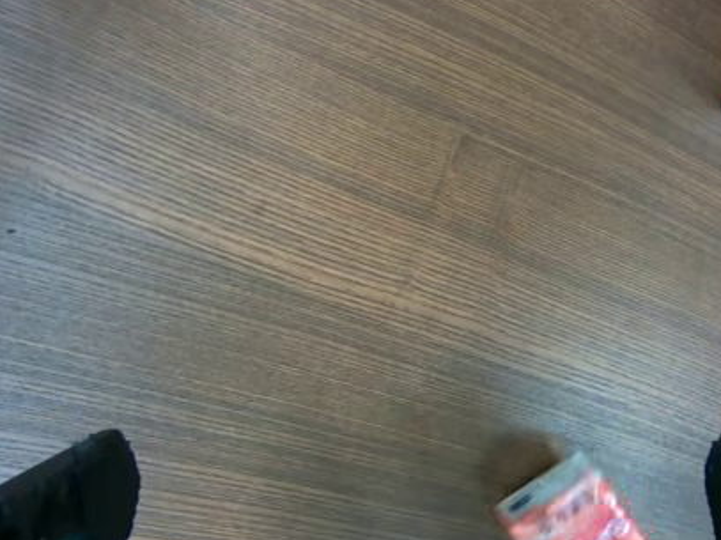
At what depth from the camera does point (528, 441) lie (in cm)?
29.3

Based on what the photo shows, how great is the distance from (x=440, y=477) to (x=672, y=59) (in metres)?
0.272

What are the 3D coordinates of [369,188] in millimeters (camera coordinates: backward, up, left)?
(-275, 39, -5)

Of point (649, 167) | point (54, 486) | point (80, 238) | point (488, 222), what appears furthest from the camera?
point (649, 167)

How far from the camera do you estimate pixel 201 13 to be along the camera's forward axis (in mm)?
258

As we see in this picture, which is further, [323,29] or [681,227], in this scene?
[681,227]

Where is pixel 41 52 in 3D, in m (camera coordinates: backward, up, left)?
(-0.244, 0.088, 0.127)

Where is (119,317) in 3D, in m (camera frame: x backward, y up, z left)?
(-0.250, -0.020, 0.098)

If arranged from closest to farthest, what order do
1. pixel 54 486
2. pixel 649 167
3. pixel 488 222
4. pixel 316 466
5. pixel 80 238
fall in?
pixel 54 486
pixel 80 238
pixel 316 466
pixel 488 222
pixel 649 167

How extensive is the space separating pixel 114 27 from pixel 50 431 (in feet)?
0.548

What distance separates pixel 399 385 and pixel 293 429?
53mm

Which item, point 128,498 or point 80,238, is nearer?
point 128,498

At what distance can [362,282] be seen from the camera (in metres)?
0.273

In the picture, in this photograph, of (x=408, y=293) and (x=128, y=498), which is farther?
(x=408, y=293)

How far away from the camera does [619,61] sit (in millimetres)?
309

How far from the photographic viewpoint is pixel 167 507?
253mm

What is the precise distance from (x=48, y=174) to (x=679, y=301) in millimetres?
324

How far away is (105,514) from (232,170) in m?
0.187

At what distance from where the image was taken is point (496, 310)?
0.950 feet

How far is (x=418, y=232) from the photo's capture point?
28.0cm

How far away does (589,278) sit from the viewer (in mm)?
303

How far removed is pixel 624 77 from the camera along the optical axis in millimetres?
310

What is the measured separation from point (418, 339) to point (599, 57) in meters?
0.187
